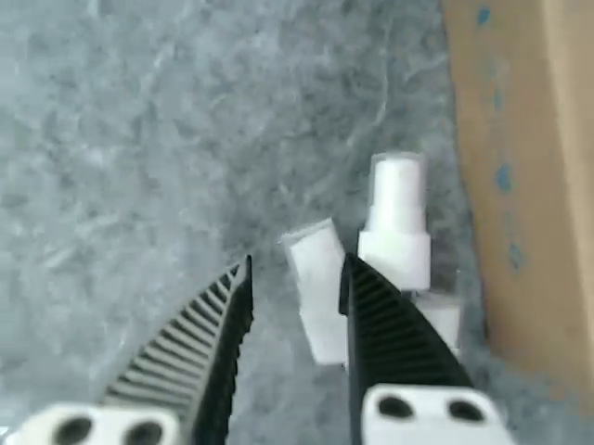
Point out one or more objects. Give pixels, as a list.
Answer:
- box wall (520, 185)

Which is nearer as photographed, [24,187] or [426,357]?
[426,357]

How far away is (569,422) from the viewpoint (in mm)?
170

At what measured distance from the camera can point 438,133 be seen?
6.36 inches

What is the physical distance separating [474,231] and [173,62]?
0.433 ft

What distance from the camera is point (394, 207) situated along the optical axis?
14.5 centimetres

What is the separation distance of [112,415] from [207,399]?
1.8 centimetres

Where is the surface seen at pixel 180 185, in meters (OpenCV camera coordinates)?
(-0.044, -0.015, 0.159)

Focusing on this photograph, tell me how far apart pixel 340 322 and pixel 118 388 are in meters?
0.08

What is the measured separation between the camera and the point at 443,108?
0.528ft

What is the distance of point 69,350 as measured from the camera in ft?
0.53

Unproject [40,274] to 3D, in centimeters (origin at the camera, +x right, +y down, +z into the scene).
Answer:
(-9.7, 1.9, 16.0)

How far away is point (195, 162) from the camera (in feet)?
0.52

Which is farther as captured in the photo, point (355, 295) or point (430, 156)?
point (430, 156)

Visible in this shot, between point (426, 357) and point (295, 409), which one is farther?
point (295, 409)

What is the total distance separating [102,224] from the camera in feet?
0.52

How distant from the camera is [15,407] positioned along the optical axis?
0.525ft
